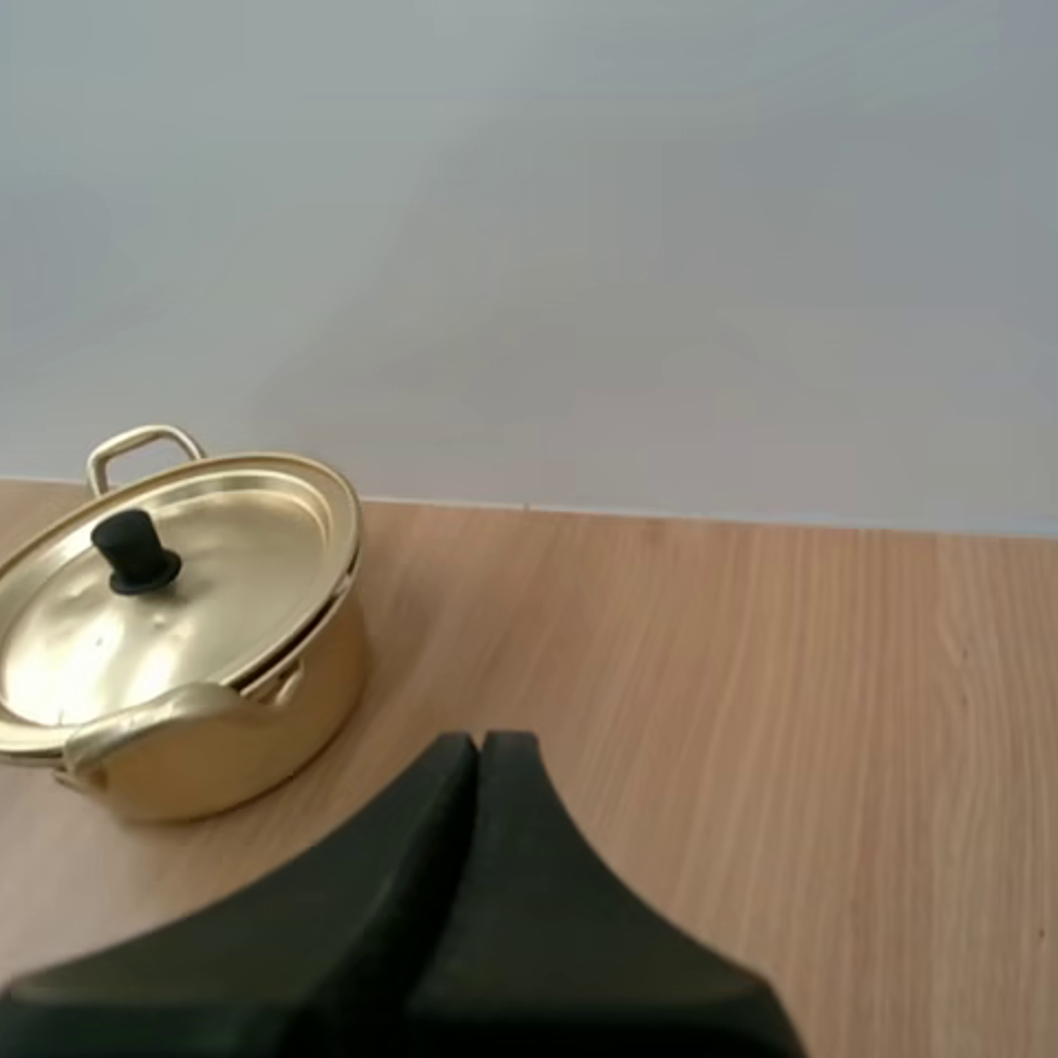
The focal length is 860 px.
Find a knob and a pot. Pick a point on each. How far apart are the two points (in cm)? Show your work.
Knob: pixel (126, 538), depth ~ 31.8 cm
Pot: pixel (166, 651), depth ~ 30.3 cm
Gap in the image plane ~ 4.6 cm
Depth gap = 31.8 - 30.3 = 1.5 cm
Straight-line distance = sqrt(gap in the image plane**2 + depth gap**2) = sqrt(4.6**2 + 1.5**2) = 4.8 cm
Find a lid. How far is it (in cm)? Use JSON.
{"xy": [186, 578], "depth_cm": 33.1}
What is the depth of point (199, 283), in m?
0.423
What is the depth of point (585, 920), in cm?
6.7
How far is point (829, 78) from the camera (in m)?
0.282
